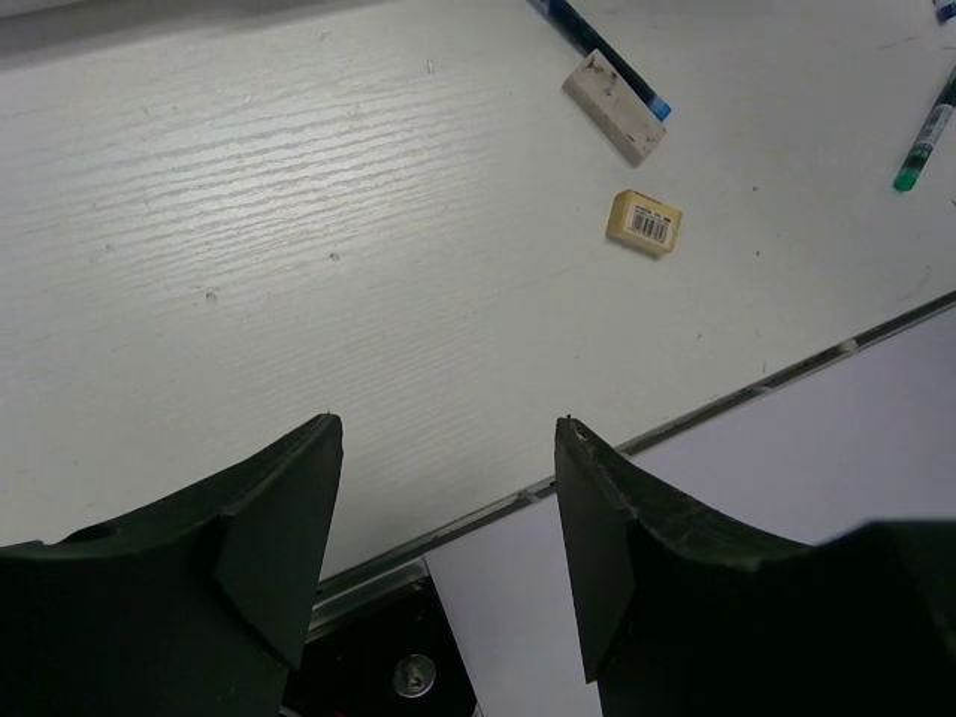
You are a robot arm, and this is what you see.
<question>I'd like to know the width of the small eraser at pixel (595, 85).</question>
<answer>about 0.9 inches</answer>
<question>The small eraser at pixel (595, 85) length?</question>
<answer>about 2.1 inches</answer>
